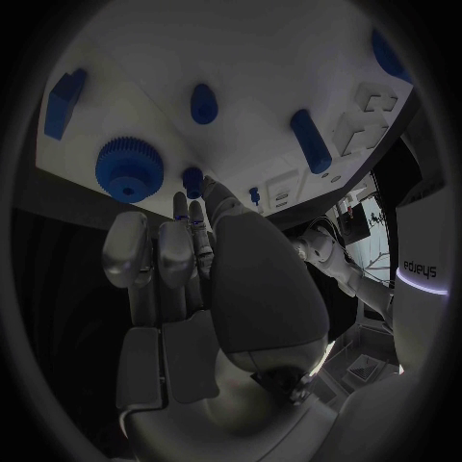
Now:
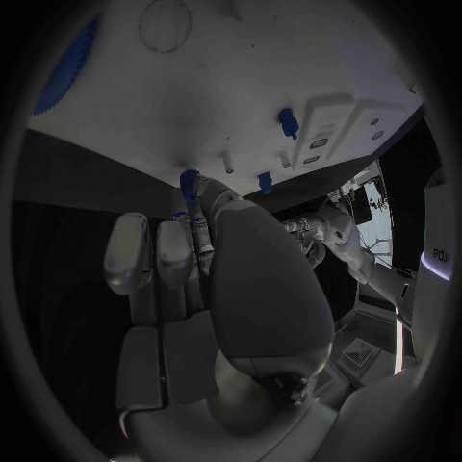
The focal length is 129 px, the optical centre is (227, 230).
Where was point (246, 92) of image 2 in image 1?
[228, 188]
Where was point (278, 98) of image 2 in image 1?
[246, 185]
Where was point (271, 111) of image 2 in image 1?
[244, 190]
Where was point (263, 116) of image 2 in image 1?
[239, 193]
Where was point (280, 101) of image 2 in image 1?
[248, 186]
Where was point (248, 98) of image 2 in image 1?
[230, 189]
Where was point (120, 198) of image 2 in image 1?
[154, 230]
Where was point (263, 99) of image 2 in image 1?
[237, 188]
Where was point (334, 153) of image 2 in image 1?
[300, 197]
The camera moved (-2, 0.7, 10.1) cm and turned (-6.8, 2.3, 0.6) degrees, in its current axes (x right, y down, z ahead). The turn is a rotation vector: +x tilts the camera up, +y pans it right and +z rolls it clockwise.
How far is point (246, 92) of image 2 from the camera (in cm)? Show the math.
Same point in image 1: (228, 188)
Lens distortion: too large to triangulate
Depth ~ 6.9 cm
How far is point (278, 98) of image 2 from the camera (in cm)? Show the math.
Same point in image 1: (246, 185)
Lens distortion: too large to triangulate
Depth ~ 7.5 cm
